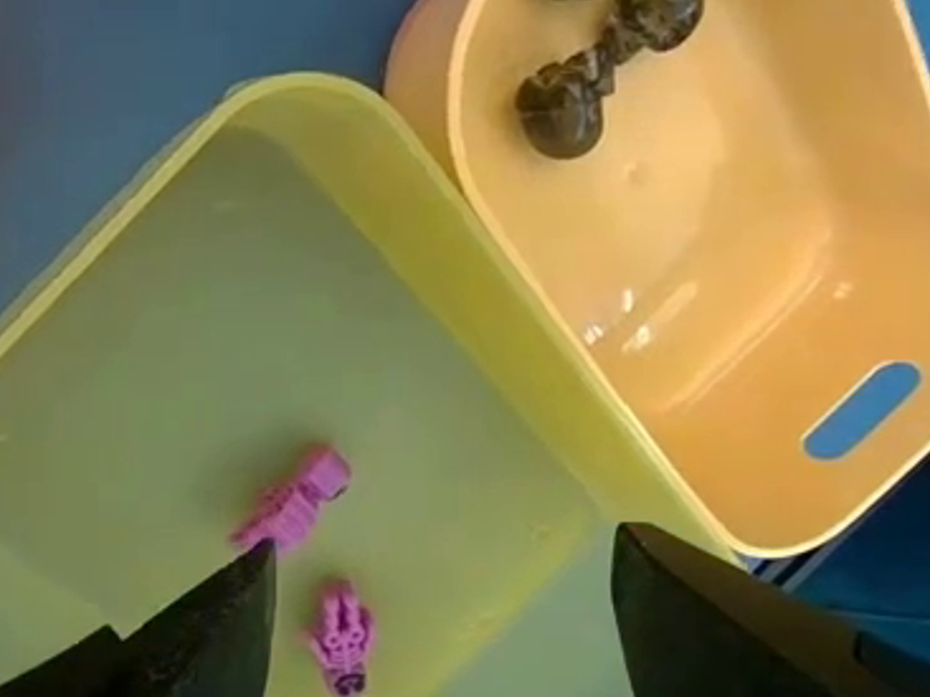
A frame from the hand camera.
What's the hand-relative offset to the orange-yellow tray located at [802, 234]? 4.5 in to the right, then 1.0 in up, then 5.3 in forward.
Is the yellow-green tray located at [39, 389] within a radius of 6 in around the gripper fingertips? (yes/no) Yes.
